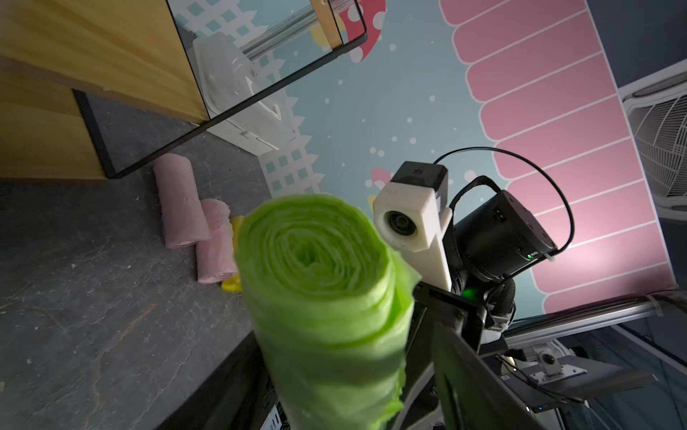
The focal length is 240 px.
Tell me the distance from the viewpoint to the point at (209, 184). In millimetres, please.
About 479 millimetres.

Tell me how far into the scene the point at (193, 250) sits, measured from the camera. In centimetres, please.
About 39.5 centimetres.

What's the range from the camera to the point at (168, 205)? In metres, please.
About 0.356 metres.

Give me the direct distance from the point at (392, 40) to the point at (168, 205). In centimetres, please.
About 67.2 centimetres.

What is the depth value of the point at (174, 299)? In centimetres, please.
About 34.0 centimetres.

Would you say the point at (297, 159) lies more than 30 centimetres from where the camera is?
Yes.

